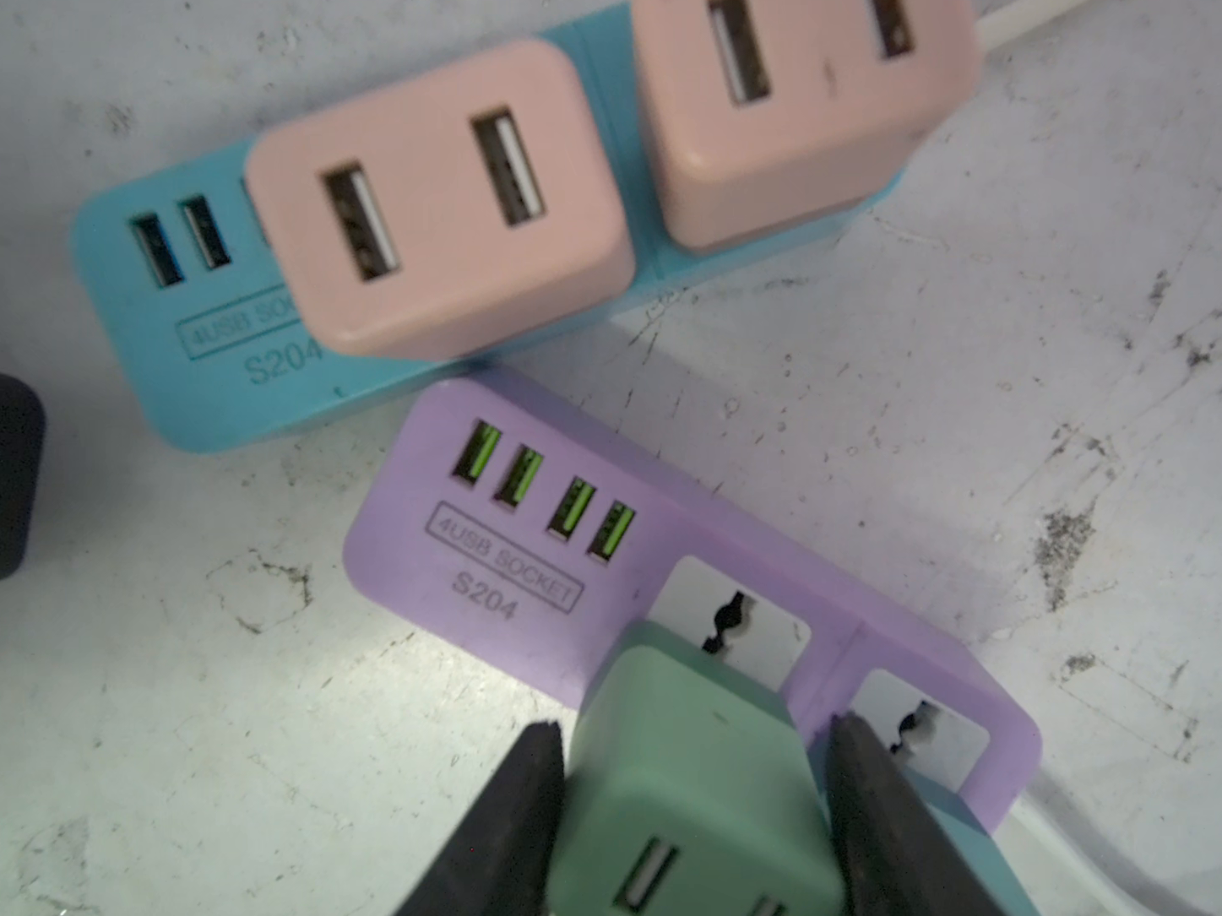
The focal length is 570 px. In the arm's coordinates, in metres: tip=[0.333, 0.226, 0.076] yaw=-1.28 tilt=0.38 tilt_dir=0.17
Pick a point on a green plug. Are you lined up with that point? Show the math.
Green plug: pixel (687, 775)
Where the gripper would land: (684, 748)
Offset right in the image ≈ 0.000 m
Offset up in the image ≈ 0.004 m
Image right, in the arm's axes = (cos(yaw), sin(yaw)) = (cos(-1.28), sin(-1.28)) = (0.287, -0.958)
Image up, in the arm's axes = (-sin(yaw), cos(yaw)) = (0.958, 0.287)
Move = offset right · image right + offset up · image up = 0.000 · (0.287, -0.958) + 0.004 · (0.958, 0.287) = (0.004, 0.001) m
Goal = tip + move = (0.333, 0.226) + (0.004, 0.001) = (0.337, 0.227) m
Length of the move = √(0.004² + 0.001²) = 0.004 m
Lined up (within 0.02 m)? 0.004 < 0.02, so yes
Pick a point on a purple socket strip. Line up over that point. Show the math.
Purple socket strip: pixel (519, 546)
Where the gripper would land: (684, 748)
Offset right in the image ≈ -0.032 m
Offset up in the image ≈ 0.024 m
Image right, in the arm's axes = (cos(yaw), sin(yaw)) = (cos(-1.28), sin(-1.28)) = (0.287, -0.958)
Image up, in the arm's axes = (-sin(yaw), cos(yaw)) = (0.958, 0.287)
Move = offset right · image right + offset up · image up = -0.032 · (0.287, -0.958) + 0.024 · (0.958, 0.287) = (0.014, 0.038) m
Goal = tip + move = (0.333, 0.226) + (0.014, 0.038) = (0.347, 0.264) m
Length of the move = √(0.014² + 0.038²) = 0.040 m
Lined up to begin with (within 0.02 m)? 0.040 ≥ 0.02, so no
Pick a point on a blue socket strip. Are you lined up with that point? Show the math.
Blue socket strip: pixel (180, 344)
Where the gripper would land: (684, 748)
Offset right in the image ≈ -0.095 m
Offset up in the image ≈ 0.063 m
Image right, in the arm's axes = (cos(yaw), sin(yaw)) = (cos(-1.28), sin(-1.28)) = (0.287, -0.958)
Image up, in the arm's axes = (-sin(yaw), cos(yaw)) = (0.958, 0.287)
Move = offset right · image right + offset up · image up = -0.095 · (0.287, -0.958) + 0.063 · (0.958, 0.287) = (0.033, 0.109) m
Goal = tip + move = (0.333, 0.226) + (0.033, 0.109) = (0.366, 0.335) m
Length of the move = √(0.033² + 0.109²) = 0.114 m
Lined up (within 0.02 m)? 0.114 ≥ 0.02, so no
